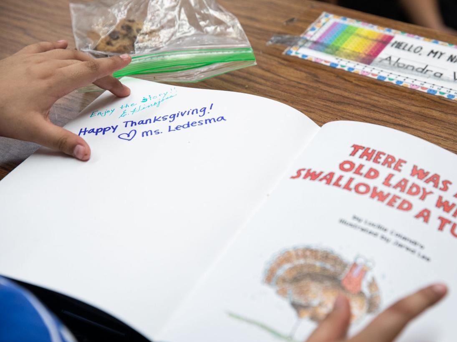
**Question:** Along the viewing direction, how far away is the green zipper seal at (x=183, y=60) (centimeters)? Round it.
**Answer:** 73 centimeters

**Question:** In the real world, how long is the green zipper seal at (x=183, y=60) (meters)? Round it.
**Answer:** 0.15 meters

